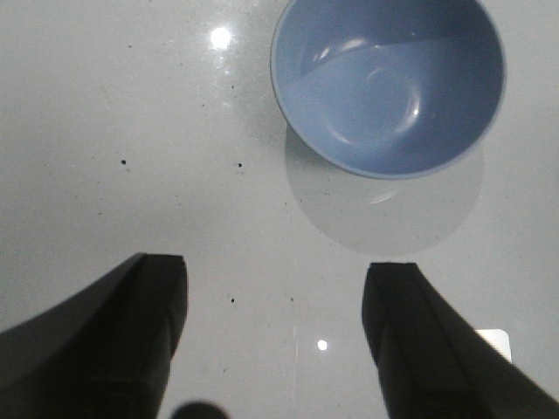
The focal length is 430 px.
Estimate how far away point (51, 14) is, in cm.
30.7
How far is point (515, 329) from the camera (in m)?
0.272
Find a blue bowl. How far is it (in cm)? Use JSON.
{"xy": [389, 86], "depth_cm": 29.6}
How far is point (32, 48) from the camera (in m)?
0.302
